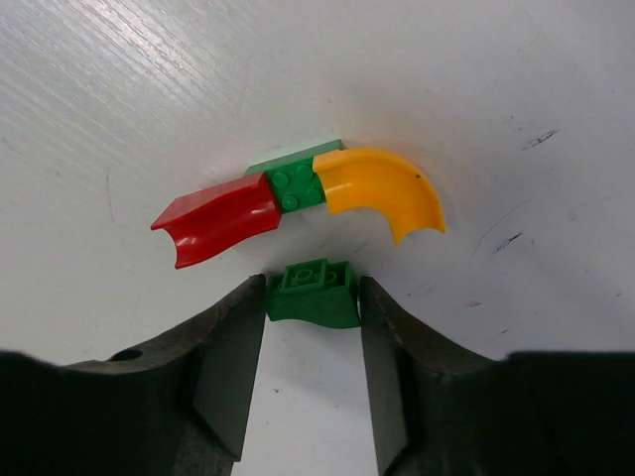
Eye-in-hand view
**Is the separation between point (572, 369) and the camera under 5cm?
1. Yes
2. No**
1.

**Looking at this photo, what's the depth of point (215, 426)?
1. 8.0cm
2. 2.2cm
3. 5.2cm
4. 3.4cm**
1.

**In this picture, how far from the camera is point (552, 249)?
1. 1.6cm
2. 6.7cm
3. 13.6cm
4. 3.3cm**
3.

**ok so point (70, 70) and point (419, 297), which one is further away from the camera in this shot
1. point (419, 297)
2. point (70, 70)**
1.

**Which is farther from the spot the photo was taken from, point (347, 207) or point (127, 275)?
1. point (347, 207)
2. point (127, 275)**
2.

